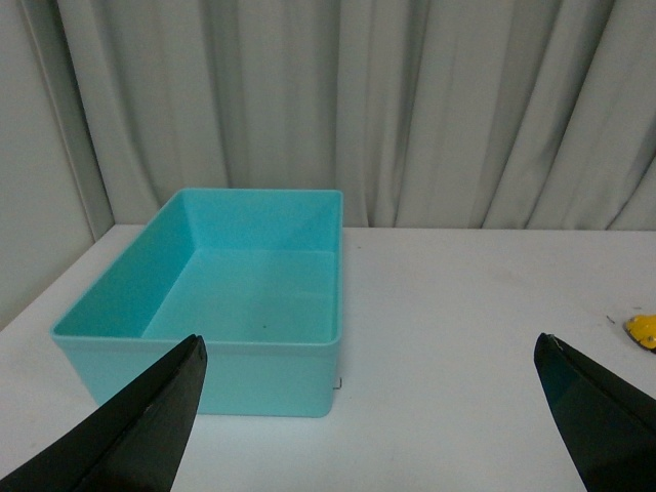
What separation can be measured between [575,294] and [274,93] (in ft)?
1.60

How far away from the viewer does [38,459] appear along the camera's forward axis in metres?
0.06

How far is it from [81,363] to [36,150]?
0.33 m

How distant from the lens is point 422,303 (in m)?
0.51

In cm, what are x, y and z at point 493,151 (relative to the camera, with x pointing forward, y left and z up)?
(62.2, -25.3, 15.4)

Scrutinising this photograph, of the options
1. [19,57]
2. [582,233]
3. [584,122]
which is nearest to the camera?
[19,57]

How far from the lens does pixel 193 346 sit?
93 millimetres

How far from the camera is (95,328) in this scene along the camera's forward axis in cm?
36.5

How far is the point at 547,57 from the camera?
533mm

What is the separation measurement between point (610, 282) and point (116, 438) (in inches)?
25.62

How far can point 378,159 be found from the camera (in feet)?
2.03

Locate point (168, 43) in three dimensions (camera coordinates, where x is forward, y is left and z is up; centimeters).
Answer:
(53.2, 20.8, 27.3)

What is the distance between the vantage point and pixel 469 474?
324 millimetres

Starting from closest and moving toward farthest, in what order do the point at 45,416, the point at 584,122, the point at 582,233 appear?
the point at 45,416 → the point at 584,122 → the point at 582,233

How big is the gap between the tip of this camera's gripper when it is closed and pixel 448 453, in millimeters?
294

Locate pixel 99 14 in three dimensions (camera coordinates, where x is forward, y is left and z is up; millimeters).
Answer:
(517, 291, 303)

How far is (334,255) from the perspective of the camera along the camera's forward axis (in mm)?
607

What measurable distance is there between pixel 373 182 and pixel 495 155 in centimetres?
19.1

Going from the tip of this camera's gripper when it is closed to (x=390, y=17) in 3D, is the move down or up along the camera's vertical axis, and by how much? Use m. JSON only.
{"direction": "up", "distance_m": 0.316}

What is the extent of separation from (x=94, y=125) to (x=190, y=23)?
0.686 feet

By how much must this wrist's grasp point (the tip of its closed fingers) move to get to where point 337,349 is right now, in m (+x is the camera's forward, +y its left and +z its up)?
(0.215, 0.001, -0.054)

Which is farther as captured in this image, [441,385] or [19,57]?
[19,57]

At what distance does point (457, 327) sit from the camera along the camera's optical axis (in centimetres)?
47.5

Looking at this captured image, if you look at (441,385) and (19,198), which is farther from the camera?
(19,198)

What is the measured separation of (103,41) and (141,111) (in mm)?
97

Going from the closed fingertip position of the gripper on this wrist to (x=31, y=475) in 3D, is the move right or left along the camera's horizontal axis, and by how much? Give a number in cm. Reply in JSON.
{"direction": "left", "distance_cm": 5.2}

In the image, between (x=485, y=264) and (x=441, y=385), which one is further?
(x=485, y=264)
